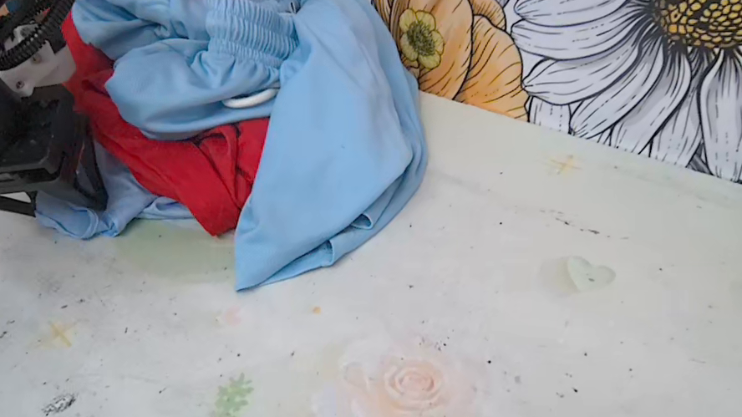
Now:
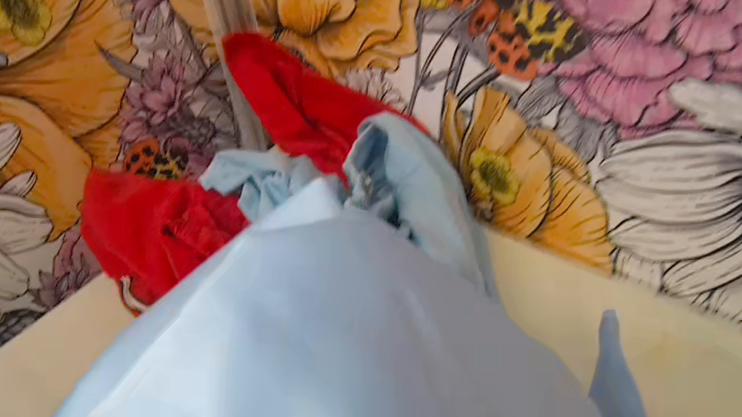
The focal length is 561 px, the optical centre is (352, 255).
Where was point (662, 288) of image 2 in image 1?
[570, 132]
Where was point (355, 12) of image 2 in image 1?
out of view
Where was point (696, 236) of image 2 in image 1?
[598, 69]
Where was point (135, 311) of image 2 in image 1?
hidden
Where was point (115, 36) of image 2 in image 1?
out of view
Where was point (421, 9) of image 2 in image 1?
out of view
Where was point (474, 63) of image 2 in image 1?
out of view
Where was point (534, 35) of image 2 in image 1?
out of view
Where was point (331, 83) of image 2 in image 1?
out of view
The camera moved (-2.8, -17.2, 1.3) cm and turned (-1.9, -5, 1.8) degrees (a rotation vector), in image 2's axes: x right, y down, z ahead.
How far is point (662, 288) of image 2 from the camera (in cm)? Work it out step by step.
In image 1: (570, 132)
Lens distortion: small, but non-square pixels can throw off triangulation
Depth ≈ 53.1 cm
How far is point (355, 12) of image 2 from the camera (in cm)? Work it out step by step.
In image 1: out of view, so can't triangulate
Depth ≈ 59.7 cm
